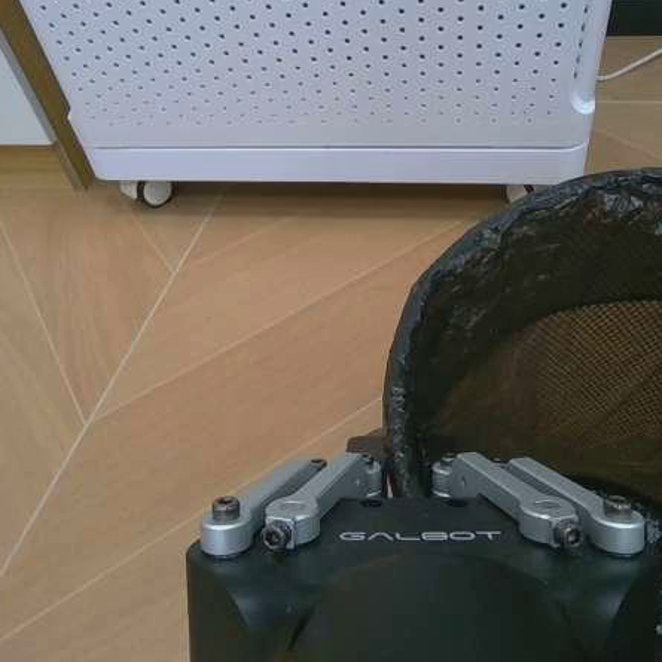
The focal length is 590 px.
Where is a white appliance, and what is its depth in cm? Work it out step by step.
Location: (311, 51)
Opposite edges: (52, 66), (598, 66)
Size in pixels = 598 - 52 = 546 px
Actual size ≈ 54.9 cm
Distance from the camera = focal length × actual size / size in pixels = 590 × 54.9 / 546 = 59.3 cm
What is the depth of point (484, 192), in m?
0.71
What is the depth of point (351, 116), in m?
0.61
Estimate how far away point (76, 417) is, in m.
0.54
